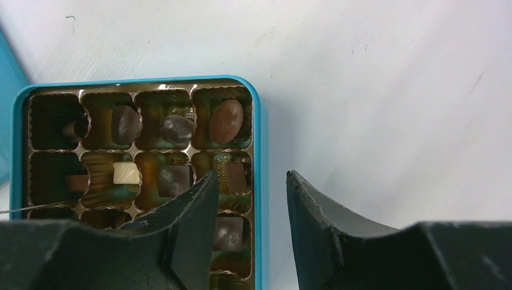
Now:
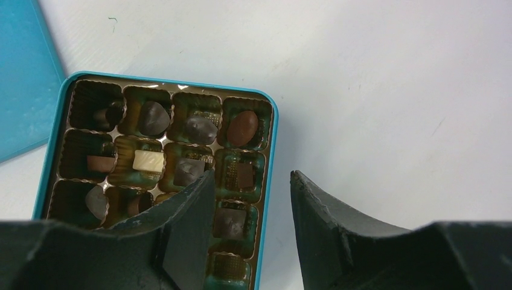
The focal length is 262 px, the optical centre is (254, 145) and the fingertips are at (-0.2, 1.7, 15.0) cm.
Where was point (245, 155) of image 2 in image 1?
[235, 153]
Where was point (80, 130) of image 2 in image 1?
[46, 151]
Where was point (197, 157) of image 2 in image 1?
[183, 161]
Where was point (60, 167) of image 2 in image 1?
[31, 195]
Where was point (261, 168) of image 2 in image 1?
[252, 167]
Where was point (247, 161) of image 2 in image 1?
[239, 159]
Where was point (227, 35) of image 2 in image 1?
[197, 12]
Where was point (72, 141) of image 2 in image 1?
[44, 164]
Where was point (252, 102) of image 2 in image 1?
[228, 90]
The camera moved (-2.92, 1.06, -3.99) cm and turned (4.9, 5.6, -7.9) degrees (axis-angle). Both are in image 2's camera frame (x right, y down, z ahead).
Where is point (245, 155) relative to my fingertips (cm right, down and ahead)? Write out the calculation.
Match in image 1: (235, 153)
Lens distortion: small
Without the rotation = (235, 153) rotated by (-4.9, -5.6, 7.9) degrees = (206, 171)
Parallax in x = 206 - 245 = -39 px
Pixels from centre = 206 - 254 = -48 px
Depth = (focal length * move right - pixels from centre * move ahead) / parallax = (262 * (-2.92) - (-48) * (-3.99)) / (-39) = (-765.04 - 191.52) / (-39) = -956.56 / (-39) = 24.5 cm
Right of the camera = (x - centre x) * depth / focal length = (245 - 254) * 24.5 / 262 = -0.8 cm
Down from the camera = (y - centre y) * depth / focal length = (155 - 145) * 24.5 / 262 = 0.9 cm
Offset = (right, down, depth) - fingertips = (-0.8, 0.9, 24.5) - (-0.2, 1.7, 15.0) = (-0.6, -0.8, 9.5) cm
Is that point where the fingertips would close? no
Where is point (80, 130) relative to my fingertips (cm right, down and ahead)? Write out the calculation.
Match in image 1: (46, 151)
Lens distortion: small
Without the rotation = (46, 151) rotated by (-4.9, -5.6, 7.9) degrees = (0, 142)
Parallax in x = 0 - 80 = -80 px
Pixels from centre = 0 - 254 = -254 px
Depth = (focal length * move right - pixels from centre * move ahead) / parallax = (262 * (-2.92) - (-254) * (-3.99)) / (-80) = (-765.04 - 1013.46) / (-80) = -1778.5 / (-80) = 22.2 cm
Right of the camera ~ -14.9 cm
Down from the camera ~ -1.3 cm
Offset = (right, down, depth) - fingertips = (-14.9, -1.3, 22.2) - (-0.2, 1.7, 15.0) = (-14.7, -3.0, 7.2) cm
Is that point where the fingertips would close? no
